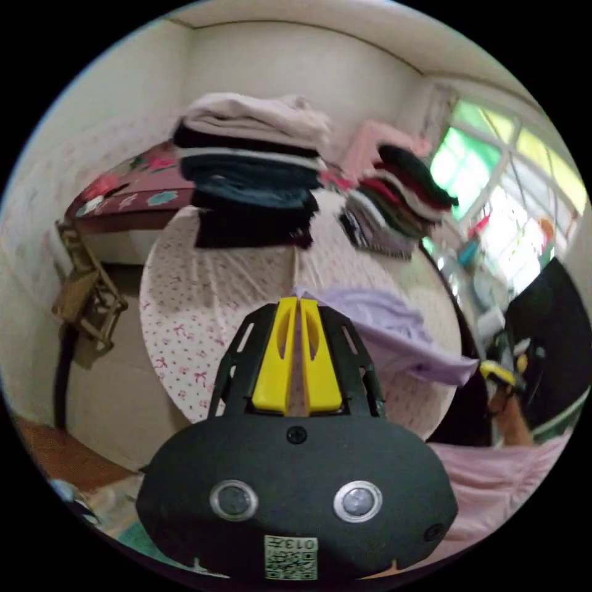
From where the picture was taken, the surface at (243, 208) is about 445 mm away.
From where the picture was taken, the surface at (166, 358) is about 310 mm away.
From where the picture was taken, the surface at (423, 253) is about 996 mm away.
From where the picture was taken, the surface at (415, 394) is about 417 mm away.
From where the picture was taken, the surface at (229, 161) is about 321 mm away.
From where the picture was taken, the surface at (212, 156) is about 297 mm away.
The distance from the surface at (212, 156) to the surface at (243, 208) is 174 mm.
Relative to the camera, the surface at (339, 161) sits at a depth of 2267 mm.
